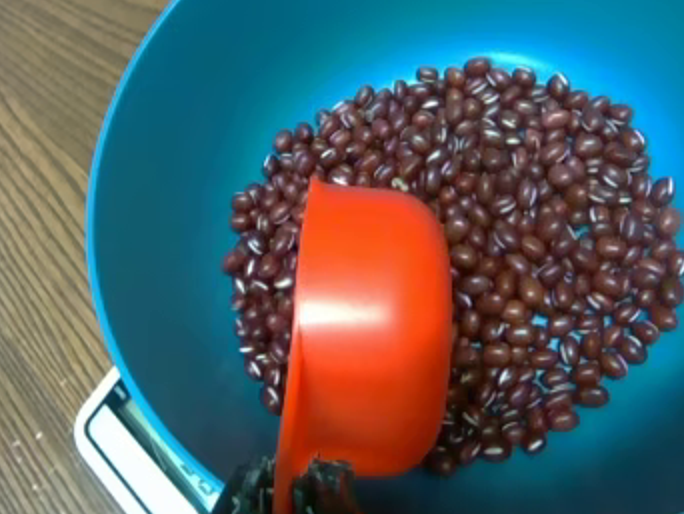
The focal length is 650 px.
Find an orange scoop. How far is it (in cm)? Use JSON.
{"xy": [363, 405], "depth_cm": 11.6}
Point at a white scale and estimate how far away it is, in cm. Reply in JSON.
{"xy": [163, 495], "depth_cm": 22.1}
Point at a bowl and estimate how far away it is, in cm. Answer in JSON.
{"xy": [683, 3], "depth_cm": 15.9}
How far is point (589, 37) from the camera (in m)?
0.188
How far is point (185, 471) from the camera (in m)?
0.220
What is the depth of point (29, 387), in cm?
26.9
